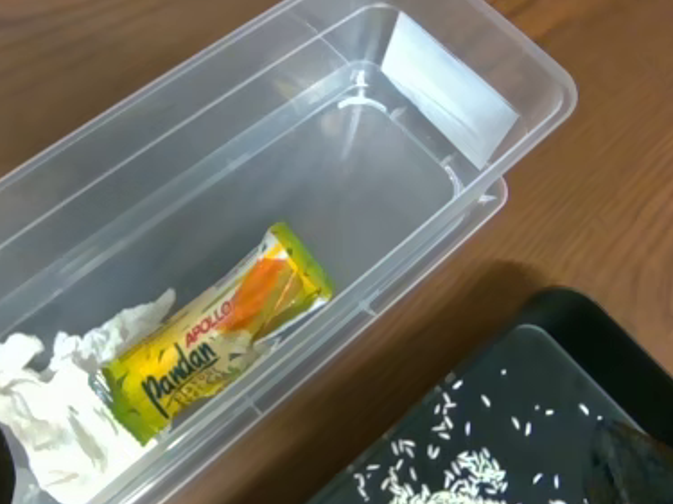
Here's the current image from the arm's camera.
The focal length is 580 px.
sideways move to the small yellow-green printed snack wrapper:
left 0.04 m
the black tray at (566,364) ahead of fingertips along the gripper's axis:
0.20 m
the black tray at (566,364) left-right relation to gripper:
right
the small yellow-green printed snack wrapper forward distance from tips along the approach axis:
0.19 m
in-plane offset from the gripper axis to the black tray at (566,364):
right 0.15 m, down 0.12 m
